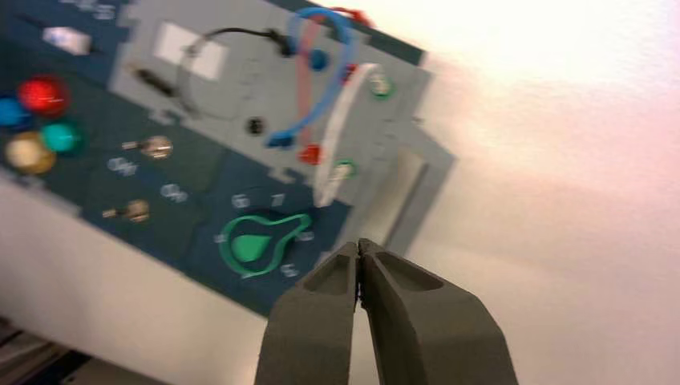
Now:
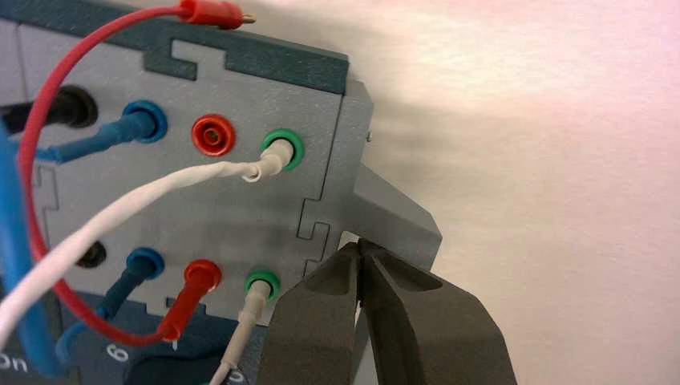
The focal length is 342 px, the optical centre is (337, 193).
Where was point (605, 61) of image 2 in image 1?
[649, 95]
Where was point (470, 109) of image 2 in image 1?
[555, 117]
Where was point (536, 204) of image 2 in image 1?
[600, 190]
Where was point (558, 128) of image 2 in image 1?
[616, 136]
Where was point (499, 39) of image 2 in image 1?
[577, 75]
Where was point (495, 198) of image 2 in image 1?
[569, 182]
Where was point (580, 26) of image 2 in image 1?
[631, 72]
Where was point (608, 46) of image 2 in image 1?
[650, 86]
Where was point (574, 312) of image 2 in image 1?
[631, 290]
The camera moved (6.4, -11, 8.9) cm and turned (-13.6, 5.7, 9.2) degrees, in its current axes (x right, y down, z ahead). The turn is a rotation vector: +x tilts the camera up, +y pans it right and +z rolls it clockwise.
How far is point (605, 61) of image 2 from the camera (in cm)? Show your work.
In image 1: (649, 95)
Lens distortion: small
Corrected for the turn = (649, 95) rotated by (13.6, -5.7, -9.2) degrees = (597, -38)
Parallax in y = -38 - 61 = -99 px
Pixels from centre = -38 - 193 = -231 px
Depth = (focal length × move down - pixels from centre × move ahead) / parallax = (342 × (-11) - (-231) × 8.9) / (-99) = (-3762 - (-2055.9)) / (-99) = -1706.1 / (-99) = 17.2 cm
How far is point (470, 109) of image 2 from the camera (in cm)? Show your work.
In image 1: (555, 117)
Lens distortion: small
Corrected for the turn = (555, 117) rotated by (13.6, -5.7, -9.2) degrees = (506, -1)
Parallax in y = -1 - 109 = -110 px
Pixels from centre = -1 - 193 = -194 px
Depth = (focal length × move down - pixels from centre × move ahead) / parallax = (342 × (-11) - (-194) × 8.9) / (-110) = (-3762 - (-1726.6)) / (-110) = -2035.4 / (-110) = 18.5 cm
